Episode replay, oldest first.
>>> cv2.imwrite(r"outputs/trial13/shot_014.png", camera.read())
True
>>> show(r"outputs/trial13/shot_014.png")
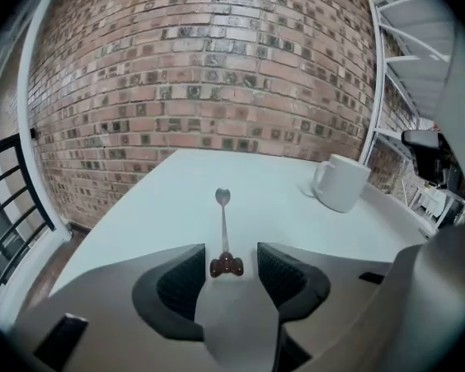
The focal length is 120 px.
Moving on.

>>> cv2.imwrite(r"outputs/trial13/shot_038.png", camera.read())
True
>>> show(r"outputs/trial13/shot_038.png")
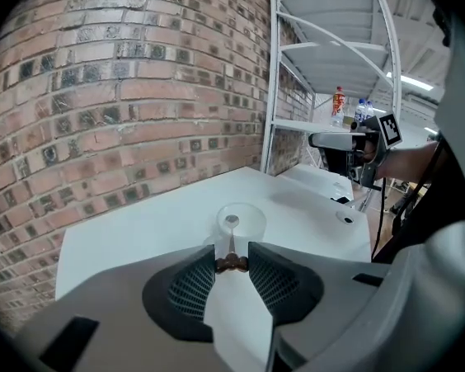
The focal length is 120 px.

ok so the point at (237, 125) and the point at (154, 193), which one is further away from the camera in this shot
point at (237, 125)

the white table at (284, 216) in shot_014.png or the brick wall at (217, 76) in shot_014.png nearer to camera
white table

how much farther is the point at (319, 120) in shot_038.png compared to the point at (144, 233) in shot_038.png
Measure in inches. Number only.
37.0

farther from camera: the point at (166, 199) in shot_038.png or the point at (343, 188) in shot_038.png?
point at (343, 188) in shot_038.png

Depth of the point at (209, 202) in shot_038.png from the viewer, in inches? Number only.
15.3

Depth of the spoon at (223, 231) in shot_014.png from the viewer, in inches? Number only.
5.8

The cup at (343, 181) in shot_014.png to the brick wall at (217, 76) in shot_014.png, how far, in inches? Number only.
19.0

